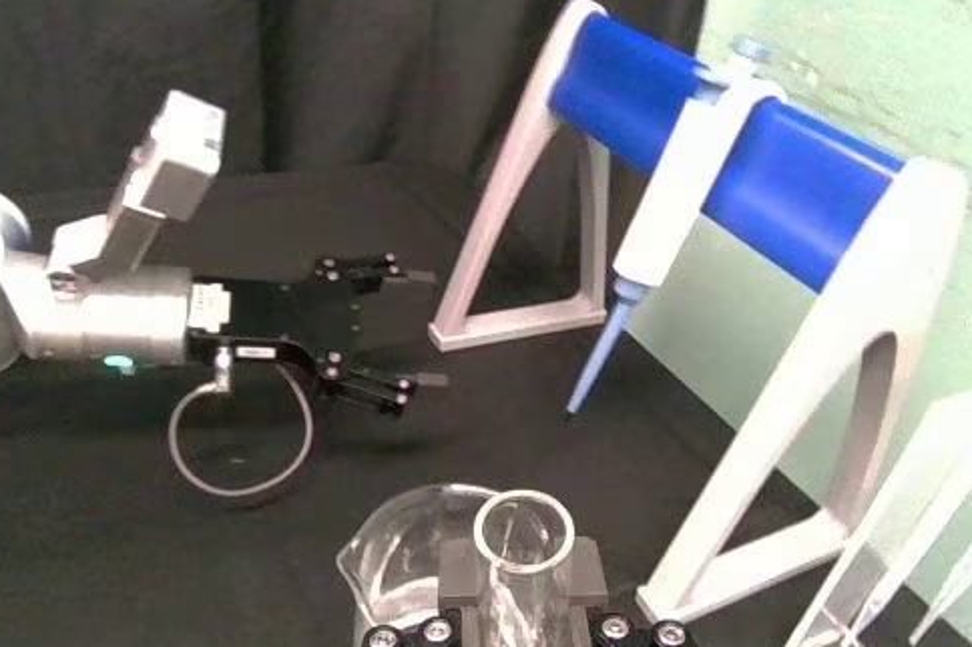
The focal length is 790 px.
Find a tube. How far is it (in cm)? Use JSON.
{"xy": [515, 645], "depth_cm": 14.0}
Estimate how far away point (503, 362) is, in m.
0.65
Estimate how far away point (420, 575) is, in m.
0.36
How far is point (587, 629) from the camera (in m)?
0.14
